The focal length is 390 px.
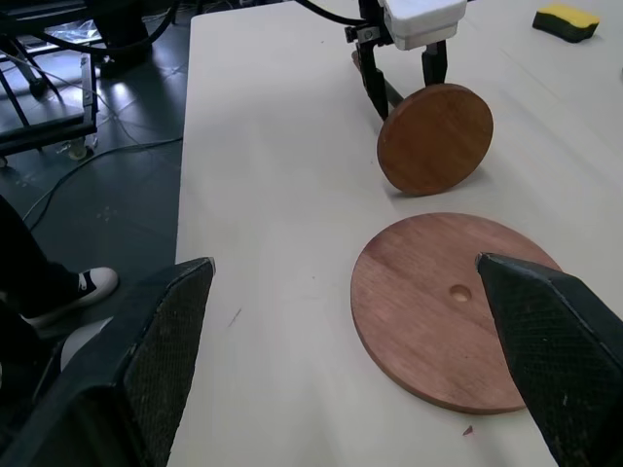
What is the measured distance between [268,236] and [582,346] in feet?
0.81

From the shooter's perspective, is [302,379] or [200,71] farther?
[200,71]

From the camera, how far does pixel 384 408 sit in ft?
0.69

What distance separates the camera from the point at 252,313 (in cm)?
25.5

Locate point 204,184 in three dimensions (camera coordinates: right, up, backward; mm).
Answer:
(-91, 44, -346)

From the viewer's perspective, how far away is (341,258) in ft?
0.91

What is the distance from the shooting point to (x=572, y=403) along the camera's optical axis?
66 millimetres

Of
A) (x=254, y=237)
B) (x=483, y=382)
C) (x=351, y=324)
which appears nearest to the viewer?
(x=483, y=382)

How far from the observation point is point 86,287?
110.0 centimetres

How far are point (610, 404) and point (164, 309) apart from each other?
0.07 m

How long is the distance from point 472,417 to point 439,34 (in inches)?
9.74

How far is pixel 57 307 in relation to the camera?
105.6 cm

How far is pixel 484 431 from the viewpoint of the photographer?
198 mm

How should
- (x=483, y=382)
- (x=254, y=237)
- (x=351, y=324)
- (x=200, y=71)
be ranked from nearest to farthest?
1. (x=483, y=382)
2. (x=351, y=324)
3. (x=254, y=237)
4. (x=200, y=71)

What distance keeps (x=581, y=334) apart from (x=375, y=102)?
1.006 feet

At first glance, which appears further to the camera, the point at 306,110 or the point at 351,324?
the point at 306,110

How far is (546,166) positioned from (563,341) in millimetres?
312

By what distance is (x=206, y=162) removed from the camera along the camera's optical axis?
367 mm

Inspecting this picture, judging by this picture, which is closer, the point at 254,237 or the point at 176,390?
the point at 176,390

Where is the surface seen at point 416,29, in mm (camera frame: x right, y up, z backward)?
(75, 139, -259)

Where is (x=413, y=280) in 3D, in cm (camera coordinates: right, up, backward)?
(7.0, -3.1, -24.9)

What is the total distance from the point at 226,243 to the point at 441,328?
0.17 metres

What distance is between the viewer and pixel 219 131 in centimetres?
39.9
